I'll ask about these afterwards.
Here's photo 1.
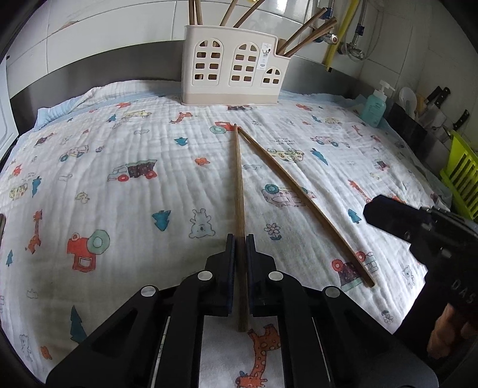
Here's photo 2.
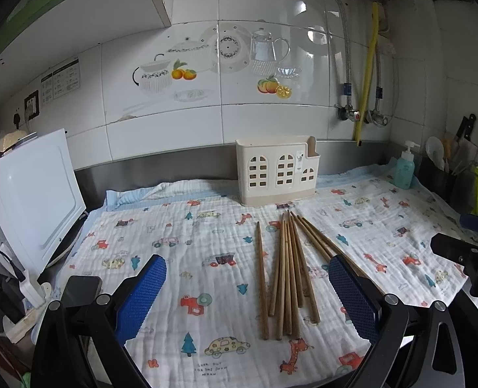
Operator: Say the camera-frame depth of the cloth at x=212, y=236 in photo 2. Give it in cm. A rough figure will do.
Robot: The camera is 37 cm from the cloth at x=212, y=236 in photo 2.
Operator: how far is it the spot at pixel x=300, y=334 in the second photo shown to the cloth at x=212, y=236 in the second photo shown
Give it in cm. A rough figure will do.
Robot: About 23 cm, straight-line.
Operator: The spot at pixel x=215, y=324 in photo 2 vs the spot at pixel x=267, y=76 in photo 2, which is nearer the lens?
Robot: Pretty sure it's the spot at pixel x=215, y=324 in photo 2.
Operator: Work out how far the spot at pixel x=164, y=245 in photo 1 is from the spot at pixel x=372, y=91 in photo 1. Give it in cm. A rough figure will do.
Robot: Just about 75 cm.
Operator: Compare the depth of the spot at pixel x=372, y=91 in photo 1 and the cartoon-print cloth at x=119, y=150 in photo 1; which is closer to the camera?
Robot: The cartoon-print cloth at x=119, y=150 in photo 1 is nearer.
